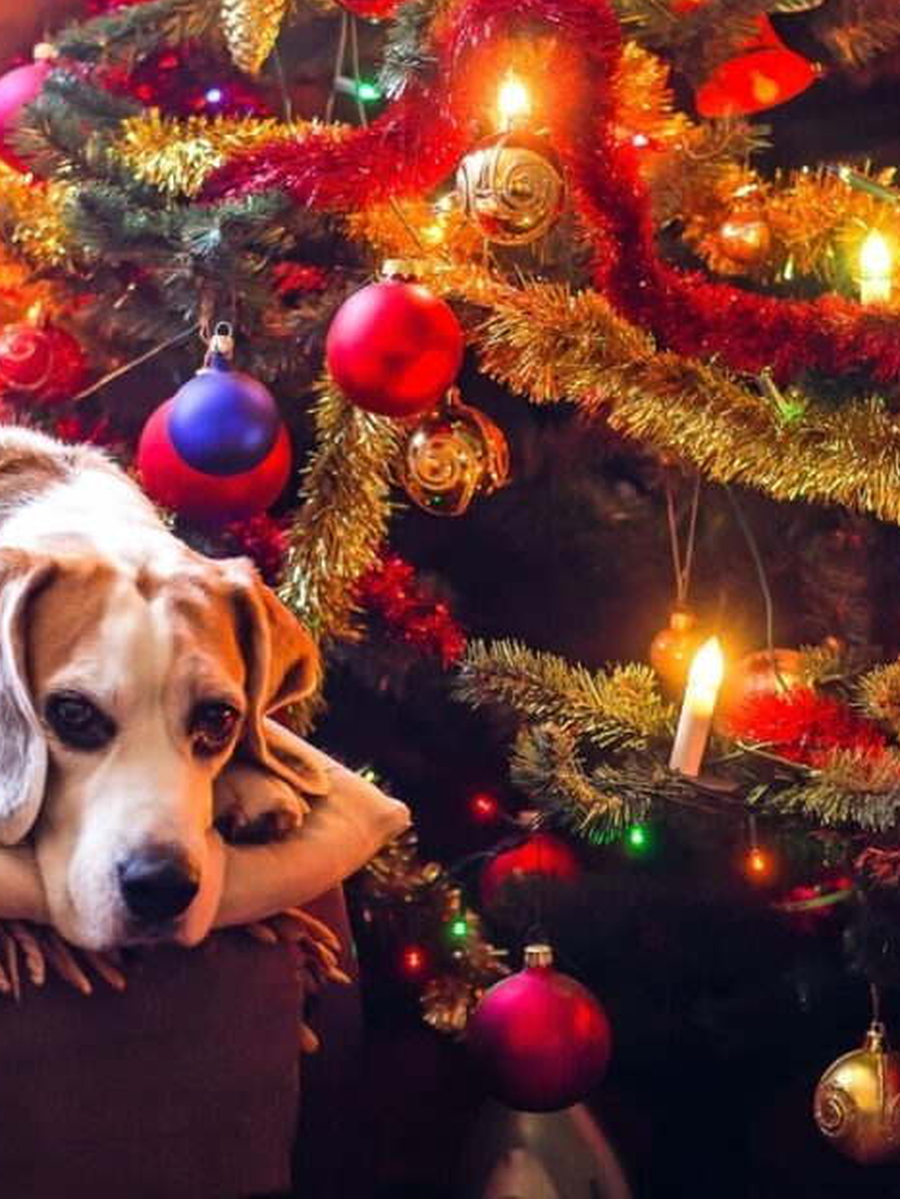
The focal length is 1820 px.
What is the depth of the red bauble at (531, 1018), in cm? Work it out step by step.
Endpoints: (488, 988), (589, 1095)
Real size ≈ 16.6 cm
Size in pixels = √((589 − 488)² + (1095 − 988)²) = 147 px
Depth = focal length × real size ÷ size in pixels = 1820 × 16.6 ÷ 147 = 205.5 cm
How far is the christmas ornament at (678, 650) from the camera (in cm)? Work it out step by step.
Endpoints: (692, 611), (660, 678)
Real size ≈ 9.9 cm
Size in pixels = √((692 − 660)² + (678 − 611)²) = 74 px
Depth = focal length × real size ÷ size in pixels = 1820 × 9.9 ÷ 74 = 243.5 cm
